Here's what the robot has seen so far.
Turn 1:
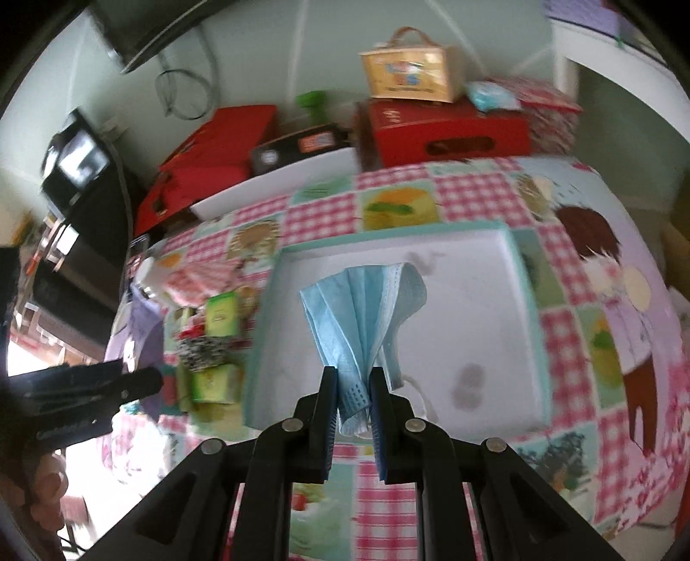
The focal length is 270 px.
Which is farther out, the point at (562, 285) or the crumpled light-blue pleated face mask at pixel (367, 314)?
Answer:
The point at (562, 285)
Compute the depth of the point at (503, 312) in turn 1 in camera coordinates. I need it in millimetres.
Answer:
243mm
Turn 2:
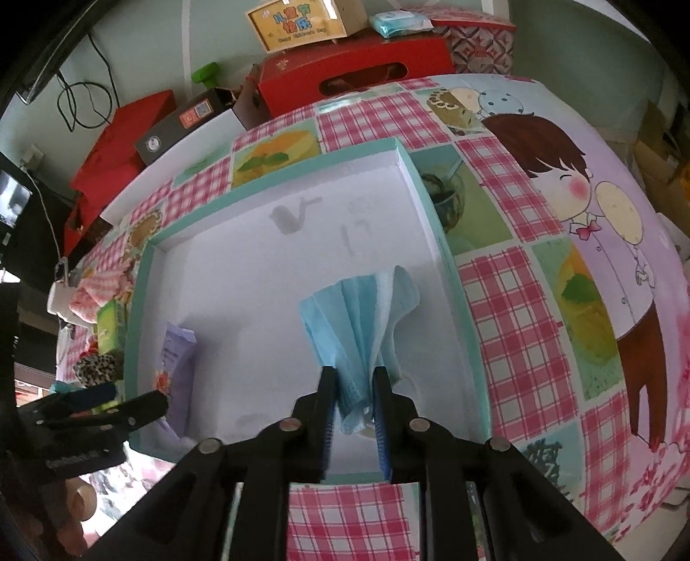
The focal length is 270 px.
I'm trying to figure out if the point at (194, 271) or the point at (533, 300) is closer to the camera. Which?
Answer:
The point at (533, 300)
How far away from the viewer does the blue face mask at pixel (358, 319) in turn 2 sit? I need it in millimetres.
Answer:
138mm
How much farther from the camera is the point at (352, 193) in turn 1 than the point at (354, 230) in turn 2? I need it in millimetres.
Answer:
205mm
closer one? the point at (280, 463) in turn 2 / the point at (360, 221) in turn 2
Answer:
The point at (280, 463) in turn 2
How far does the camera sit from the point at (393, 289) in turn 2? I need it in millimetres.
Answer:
142mm
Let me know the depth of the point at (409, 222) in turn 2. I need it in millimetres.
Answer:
185mm
